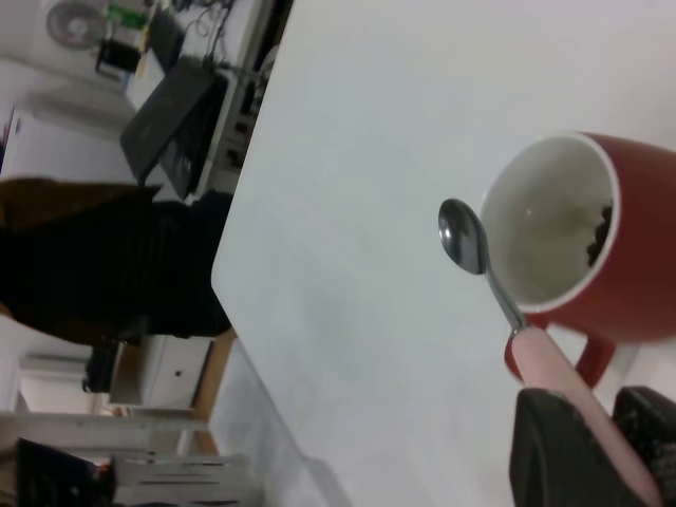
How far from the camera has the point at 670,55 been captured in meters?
0.329

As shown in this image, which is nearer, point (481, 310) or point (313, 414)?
point (481, 310)

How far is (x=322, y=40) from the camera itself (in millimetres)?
710

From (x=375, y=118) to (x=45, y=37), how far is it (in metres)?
2.495

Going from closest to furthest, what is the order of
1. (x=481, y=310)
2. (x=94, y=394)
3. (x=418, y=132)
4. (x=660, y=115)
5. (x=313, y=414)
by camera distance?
(x=660, y=115) → (x=481, y=310) → (x=418, y=132) → (x=313, y=414) → (x=94, y=394)

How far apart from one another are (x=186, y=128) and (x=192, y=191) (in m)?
0.152

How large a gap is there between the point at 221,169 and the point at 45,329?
4.040 feet

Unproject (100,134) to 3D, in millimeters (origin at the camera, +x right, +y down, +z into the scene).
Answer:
(-958, -518, 2677)

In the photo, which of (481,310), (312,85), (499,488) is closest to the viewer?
(499,488)

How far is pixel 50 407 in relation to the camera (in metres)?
3.203

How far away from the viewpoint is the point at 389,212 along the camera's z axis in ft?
1.750

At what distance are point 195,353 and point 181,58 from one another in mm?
1766

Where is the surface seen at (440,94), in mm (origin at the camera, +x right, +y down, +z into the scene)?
(84, -128, 497)

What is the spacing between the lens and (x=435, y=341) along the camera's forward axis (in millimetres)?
455

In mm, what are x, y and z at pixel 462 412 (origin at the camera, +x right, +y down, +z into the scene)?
(84, 100, 420)

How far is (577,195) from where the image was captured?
11.24 inches

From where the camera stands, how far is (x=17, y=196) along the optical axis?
2.139m

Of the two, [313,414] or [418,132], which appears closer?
[418,132]

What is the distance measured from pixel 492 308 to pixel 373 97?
0.262 m

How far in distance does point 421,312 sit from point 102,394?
3.038 meters

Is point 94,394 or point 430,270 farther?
point 94,394

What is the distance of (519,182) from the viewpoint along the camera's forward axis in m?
0.292

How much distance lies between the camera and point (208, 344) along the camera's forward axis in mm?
2975
